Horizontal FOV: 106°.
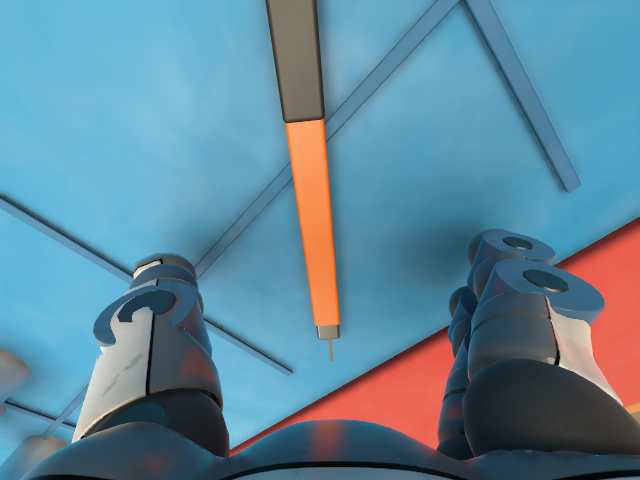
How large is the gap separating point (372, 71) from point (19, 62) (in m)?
0.136

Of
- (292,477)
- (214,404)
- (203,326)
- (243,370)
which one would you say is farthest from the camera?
(243,370)

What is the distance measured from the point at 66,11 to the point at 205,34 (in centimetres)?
4.9

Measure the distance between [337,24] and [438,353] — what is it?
0.605ft

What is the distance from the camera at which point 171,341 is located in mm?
62

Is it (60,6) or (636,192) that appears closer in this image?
(60,6)

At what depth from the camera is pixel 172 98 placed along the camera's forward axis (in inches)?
3.87

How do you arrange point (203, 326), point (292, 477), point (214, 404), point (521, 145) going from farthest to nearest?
point (521, 145), point (203, 326), point (214, 404), point (292, 477)

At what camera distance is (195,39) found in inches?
3.52

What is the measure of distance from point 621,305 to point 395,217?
146mm

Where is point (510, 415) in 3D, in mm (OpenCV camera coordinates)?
(31, 28, 39)

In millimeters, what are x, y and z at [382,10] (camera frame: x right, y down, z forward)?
(22, -82, 85)

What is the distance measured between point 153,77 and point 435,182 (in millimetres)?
128

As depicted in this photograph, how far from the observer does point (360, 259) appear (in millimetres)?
134

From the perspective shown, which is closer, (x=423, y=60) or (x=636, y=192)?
(x=423, y=60)

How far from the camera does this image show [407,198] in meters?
0.118

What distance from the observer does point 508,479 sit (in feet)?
0.105

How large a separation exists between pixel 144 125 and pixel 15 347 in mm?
200

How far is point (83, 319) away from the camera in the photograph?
6.19 inches

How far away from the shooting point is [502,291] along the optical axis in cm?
6.5

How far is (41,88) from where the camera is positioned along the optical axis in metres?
0.097

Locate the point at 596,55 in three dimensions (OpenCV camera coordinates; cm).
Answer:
(10.5, -7.0, 9.1)
